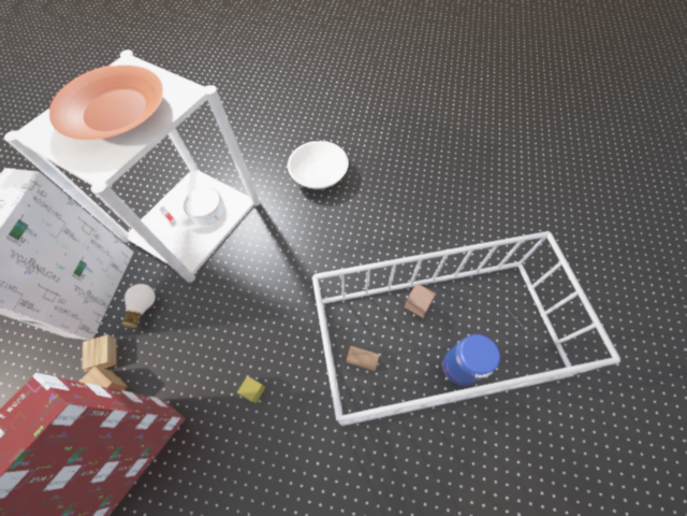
- What's the spatial distance between the bowl at column 318, row 165 and the block at column 362, row 358, in mm? Write numbers in words.
- four hundred eighty-three millimetres
- How far does the plate at column 106, row 102 lie from the point of view of this shot, in mm? Write numbers in words.
- five hundred thirty-seven millimetres
- What's the camera depth reading for the block at column 362, row 358, in mm? Write numbers in words.
- six hundred twenty-five millimetres
- What's the camera's distance to the spot at pixel column 396, row 133, in mm? Write numbers in words.
- nine hundred eight millimetres
